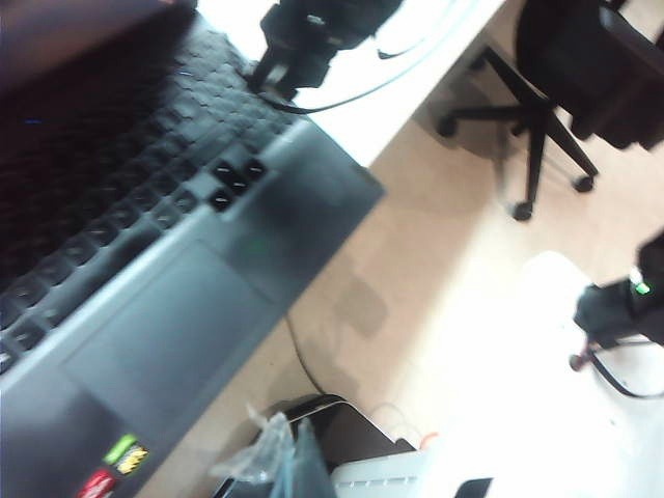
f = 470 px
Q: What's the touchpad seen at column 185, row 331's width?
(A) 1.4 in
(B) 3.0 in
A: (B) 3.0 in
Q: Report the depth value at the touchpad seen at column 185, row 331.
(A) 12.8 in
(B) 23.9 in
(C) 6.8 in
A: (A) 12.8 in
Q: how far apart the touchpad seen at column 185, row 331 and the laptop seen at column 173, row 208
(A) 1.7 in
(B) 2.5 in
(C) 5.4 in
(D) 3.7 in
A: (D) 3.7 in
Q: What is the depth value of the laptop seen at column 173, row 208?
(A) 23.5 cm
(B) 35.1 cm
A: (B) 35.1 cm
